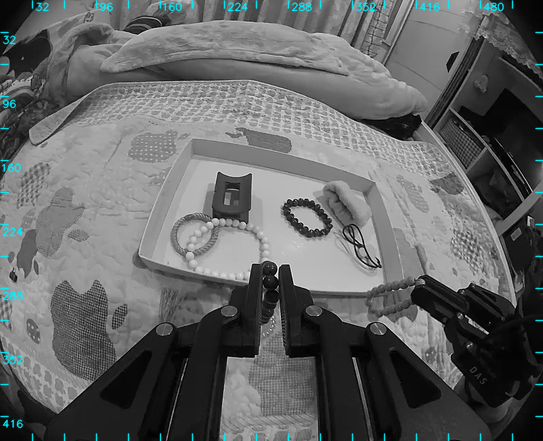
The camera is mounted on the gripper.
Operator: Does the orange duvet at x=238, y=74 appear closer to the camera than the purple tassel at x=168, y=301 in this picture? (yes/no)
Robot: No
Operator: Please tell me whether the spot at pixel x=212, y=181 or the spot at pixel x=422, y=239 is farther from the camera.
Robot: spot at pixel x=422, y=239
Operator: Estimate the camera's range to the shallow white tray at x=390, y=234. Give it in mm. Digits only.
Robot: 298
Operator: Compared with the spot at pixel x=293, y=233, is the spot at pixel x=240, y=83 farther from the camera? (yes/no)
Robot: Yes
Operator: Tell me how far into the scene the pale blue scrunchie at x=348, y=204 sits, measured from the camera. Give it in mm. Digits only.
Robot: 293
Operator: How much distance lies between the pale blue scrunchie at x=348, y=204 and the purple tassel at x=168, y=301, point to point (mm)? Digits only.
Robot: 271
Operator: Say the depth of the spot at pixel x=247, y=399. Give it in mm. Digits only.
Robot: 157
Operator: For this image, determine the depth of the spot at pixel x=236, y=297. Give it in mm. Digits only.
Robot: 93
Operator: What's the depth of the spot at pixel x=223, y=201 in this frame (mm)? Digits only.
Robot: 257
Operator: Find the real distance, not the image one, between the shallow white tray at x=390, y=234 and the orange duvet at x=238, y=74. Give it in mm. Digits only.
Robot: 517
